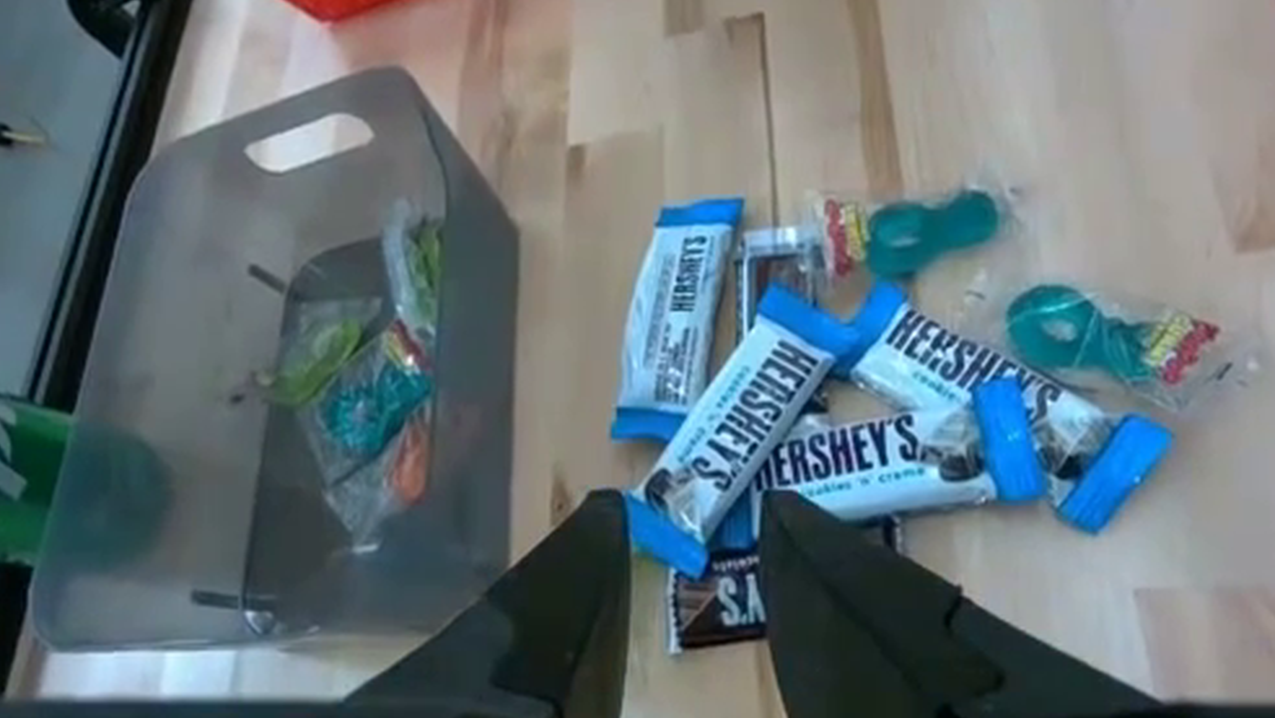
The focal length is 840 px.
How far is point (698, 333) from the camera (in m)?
0.283
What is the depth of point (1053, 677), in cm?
6.1
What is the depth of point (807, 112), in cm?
31.5
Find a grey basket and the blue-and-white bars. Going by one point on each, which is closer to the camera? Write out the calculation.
Grey basket: at (226, 242), depth ≈ 36.2 cm
Blue-and-white bars: at (781, 410), depth ≈ 25.8 cm
Depths: 25.8 < 36.2
Answer: blue-and-white bars
